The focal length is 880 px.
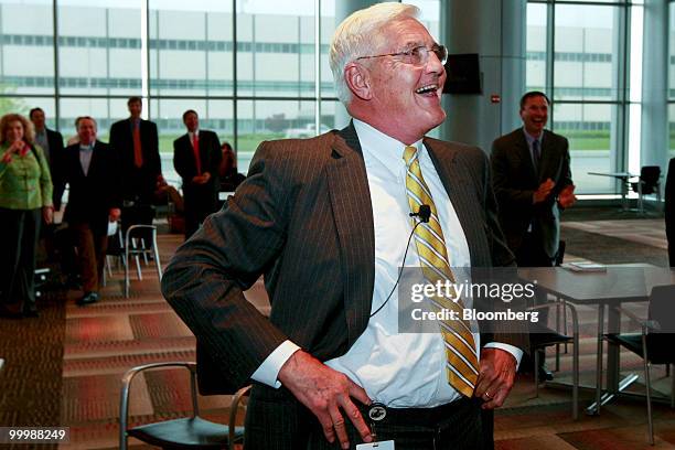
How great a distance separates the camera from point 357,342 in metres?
1.82

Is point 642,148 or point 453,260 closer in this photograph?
point 453,260

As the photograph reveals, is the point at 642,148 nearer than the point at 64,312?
No

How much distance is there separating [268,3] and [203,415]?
13261mm

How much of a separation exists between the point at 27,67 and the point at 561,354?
12.2 m

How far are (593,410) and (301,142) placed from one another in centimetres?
364

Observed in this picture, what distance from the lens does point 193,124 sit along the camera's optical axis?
11.2 meters

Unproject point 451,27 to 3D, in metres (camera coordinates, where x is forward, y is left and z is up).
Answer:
(13.51, -1.76, 3.05)

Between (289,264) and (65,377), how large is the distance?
434 centimetres

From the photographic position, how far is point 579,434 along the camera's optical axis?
15.3ft

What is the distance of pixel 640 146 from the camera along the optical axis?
18.9m

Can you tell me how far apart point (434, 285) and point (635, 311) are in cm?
586

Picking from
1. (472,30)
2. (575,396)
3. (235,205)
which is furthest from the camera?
(472,30)

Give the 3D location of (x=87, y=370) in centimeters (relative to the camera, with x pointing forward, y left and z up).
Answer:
(589, 168, -97)

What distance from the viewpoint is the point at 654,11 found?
18406mm

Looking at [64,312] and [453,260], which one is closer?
[453,260]

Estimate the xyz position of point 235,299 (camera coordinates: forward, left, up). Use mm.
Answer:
(1722, 200, -146)

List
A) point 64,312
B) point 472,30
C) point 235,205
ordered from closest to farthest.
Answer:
point 235,205 → point 64,312 → point 472,30

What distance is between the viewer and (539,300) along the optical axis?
5539 mm

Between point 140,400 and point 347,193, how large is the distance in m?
3.74

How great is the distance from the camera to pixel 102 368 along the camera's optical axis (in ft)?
19.4

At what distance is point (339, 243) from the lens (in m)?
1.80

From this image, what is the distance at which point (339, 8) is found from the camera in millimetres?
16297
